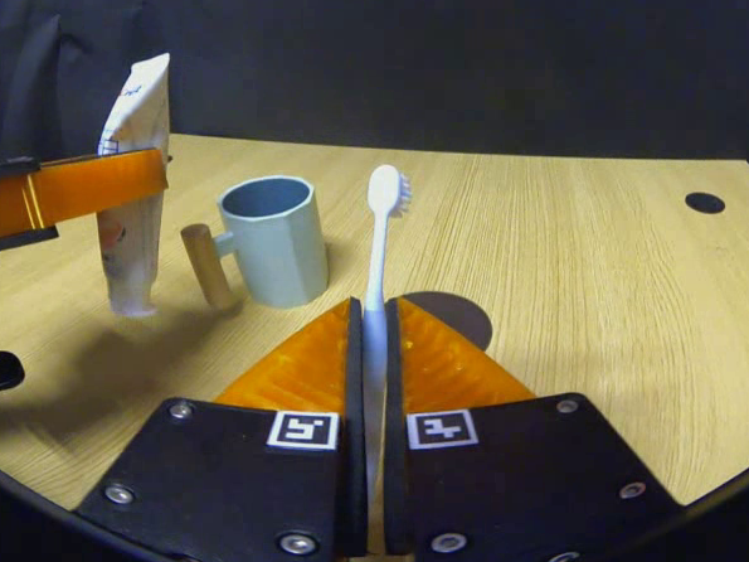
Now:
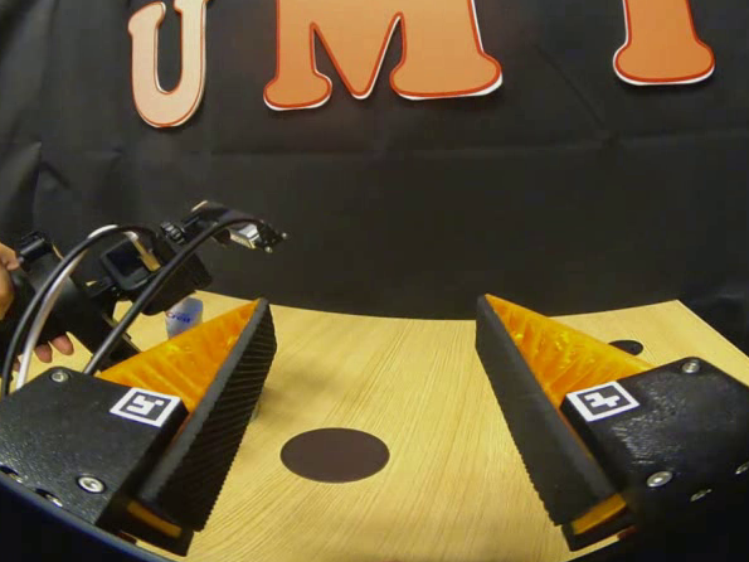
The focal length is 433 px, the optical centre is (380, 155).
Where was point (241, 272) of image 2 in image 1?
[283, 107]
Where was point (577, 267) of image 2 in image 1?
[656, 101]
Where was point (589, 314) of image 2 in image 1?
[663, 161]
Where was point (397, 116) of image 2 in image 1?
out of view
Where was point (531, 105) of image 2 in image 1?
out of view
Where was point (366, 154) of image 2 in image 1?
out of view
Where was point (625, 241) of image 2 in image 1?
[704, 79]
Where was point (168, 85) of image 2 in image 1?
out of view
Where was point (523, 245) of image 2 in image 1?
[602, 70]
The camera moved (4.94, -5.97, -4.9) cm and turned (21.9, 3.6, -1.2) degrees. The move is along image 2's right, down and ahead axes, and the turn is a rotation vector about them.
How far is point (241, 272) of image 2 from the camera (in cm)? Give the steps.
Same point in image 1: (283, 107)
Lens distortion: too large to triangulate
Depth by eye ≈ 71.5 cm
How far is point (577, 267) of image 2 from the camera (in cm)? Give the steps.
Same point in image 1: (656, 101)
Lens distortion: too large to triangulate
Depth by eye ≈ 49.5 cm
